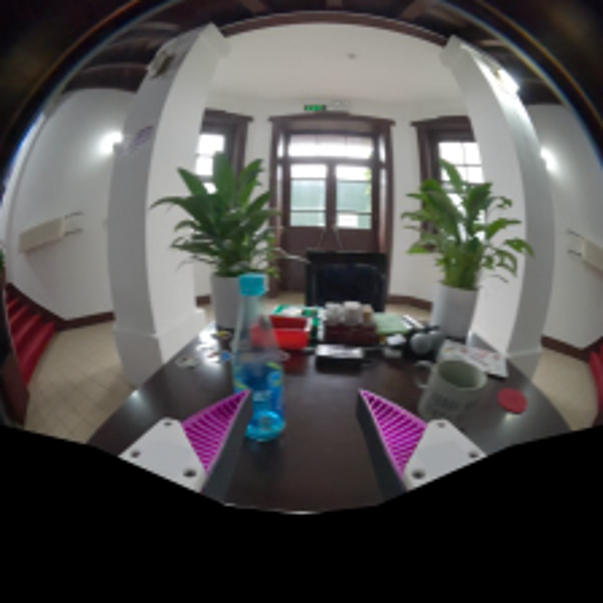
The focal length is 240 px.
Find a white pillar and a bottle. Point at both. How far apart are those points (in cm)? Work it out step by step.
White pillar: pixel (157, 316), depth ≈ 112.8 cm
Bottle: pixel (257, 356), depth ≈ 22.6 cm
Difference across the image ≈ 76.6 cm
Depth difference = 112.8 - 22.6 = 90.2 cm
Straight-line distance = √(difference across the image² + depth difference²) = √(76.6² + 90.2²) = 118.3 cm
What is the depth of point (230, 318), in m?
0.65
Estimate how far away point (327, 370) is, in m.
0.46
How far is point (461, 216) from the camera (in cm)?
51.8
